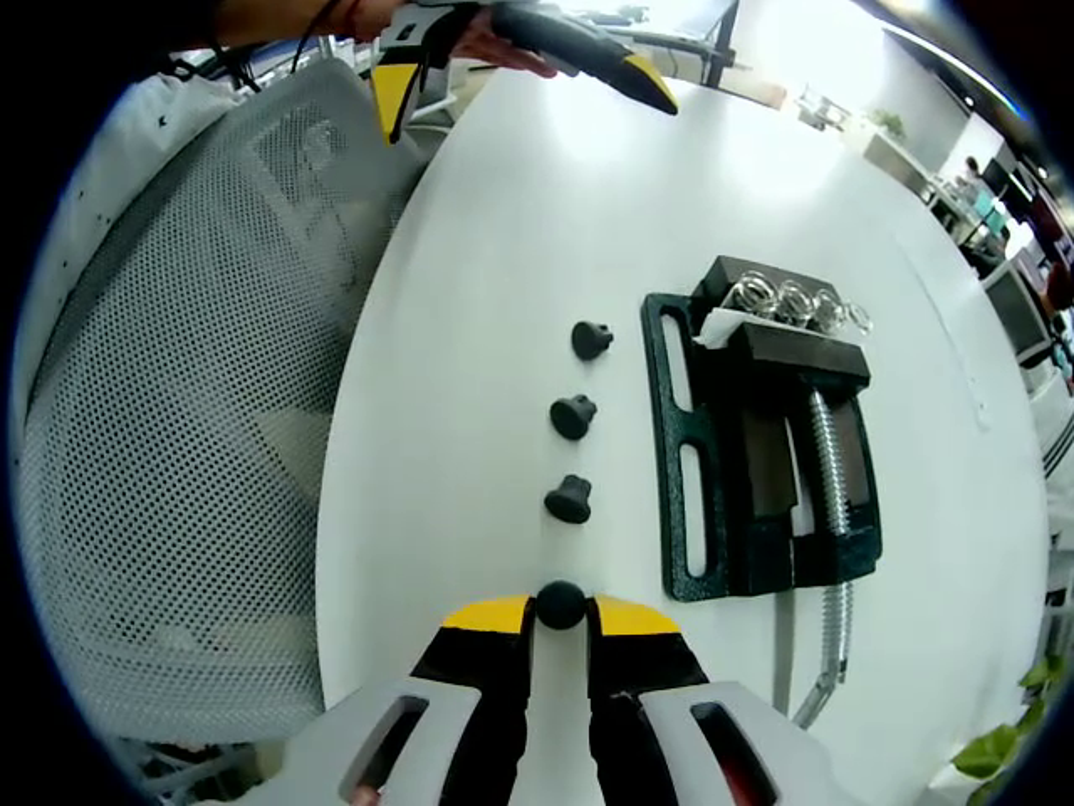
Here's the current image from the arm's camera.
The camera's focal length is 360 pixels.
Since the vials won't move, the loose stoppers must go to the right in the image to meet it.
The way the vials must go, vertically in the frame, to land at the vise is down.
